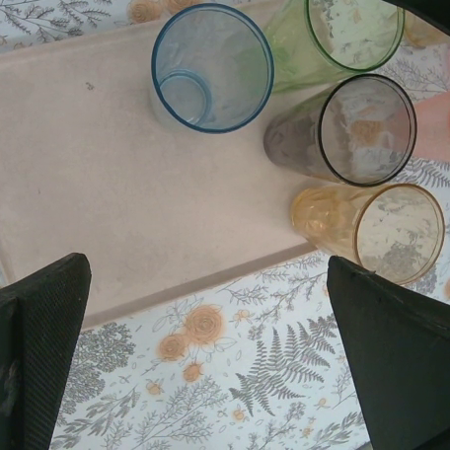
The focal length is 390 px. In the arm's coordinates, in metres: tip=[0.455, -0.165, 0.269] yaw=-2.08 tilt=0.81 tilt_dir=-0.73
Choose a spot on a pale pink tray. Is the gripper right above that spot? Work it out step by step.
Pale pink tray: pixel (173, 215)
Going straight down, the gripper lands at: (153, 212)
Error right in the picture ~ 0.020 m
Error up in the picture ~ -0.004 m
Picture right, in the arm's axes = (cos(yaw), sin(yaw)) = (cos(-2.08), sin(-2.08)) = (-0.487, -0.873)
Picture up, in the arm's axes = (-sin(yaw), cos(yaw)) = (0.873, -0.487)
Move = error right * picture right + error up * picture up = 0.020 * (-0.487, -0.873) + (-0.004) * (0.873, -0.487) = (-0.013, -0.016) m
Goal = tip + move = (0.455, -0.165) + (-0.013, -0.016) = (0.442, -0.181) m
Distance to move = sqrt((-0.013)**2 + (-0.016)**2) = 0.021 m
Lined up (within 0.02 m)? 0.021 >= 0.02, so no
